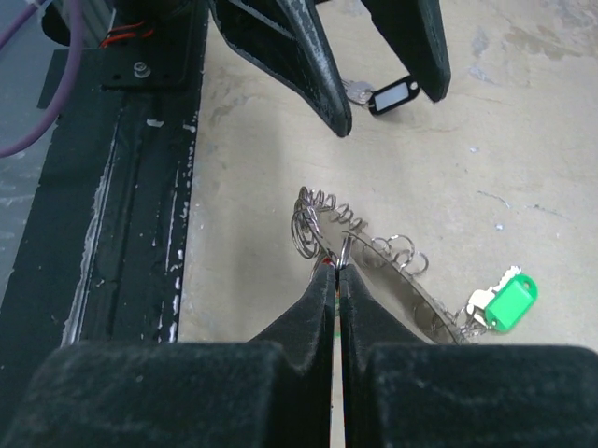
Of the spot at pixel (112, 48) and the spot at pixel (380, 201), which lies nearer to the camera? The spot at pixel (380, 201)
Tell me by how much the spot at pixel (105, 34) is farther from the camera than the spot at pixel (147, 335). About 0.114 metres
Can you estimate how far the spot at pixel (380, 201) is from the spot at pixel (112, 48)? About 0.268 metres
Please report the distance between the lens and the spot at pixel (448, 211). About 0.296 metres
what depth is the spot at pixel (101, 42) at About 0.377 metres
What distance separates the spot at pixel (244, 74) from the spot at pixel (105, 34)? About 0.131 metres
Tell me how far into the scene the spot at pixel (244, 74) sits, measured from the camera. About 0.366 metres
